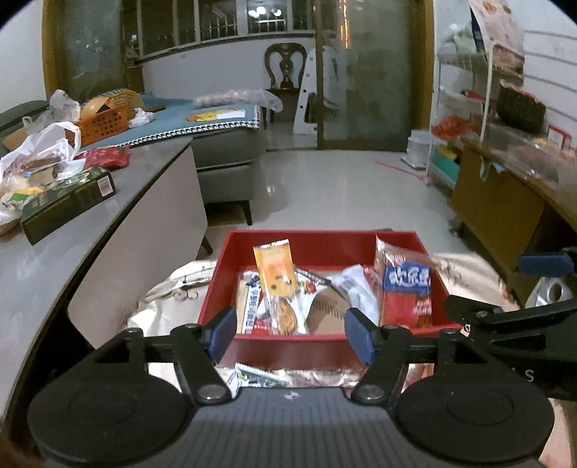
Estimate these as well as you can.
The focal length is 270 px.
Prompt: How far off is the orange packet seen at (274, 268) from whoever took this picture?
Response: around 311 millimeters

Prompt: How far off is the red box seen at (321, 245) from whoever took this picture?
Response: around 395 millimeters

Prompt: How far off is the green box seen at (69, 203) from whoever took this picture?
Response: around 320 millimeters

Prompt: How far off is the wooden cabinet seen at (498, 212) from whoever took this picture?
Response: around 622 millimeters

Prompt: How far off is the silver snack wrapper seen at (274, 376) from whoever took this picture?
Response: around 262 millimeters

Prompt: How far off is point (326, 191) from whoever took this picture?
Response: around 1260 millimeters

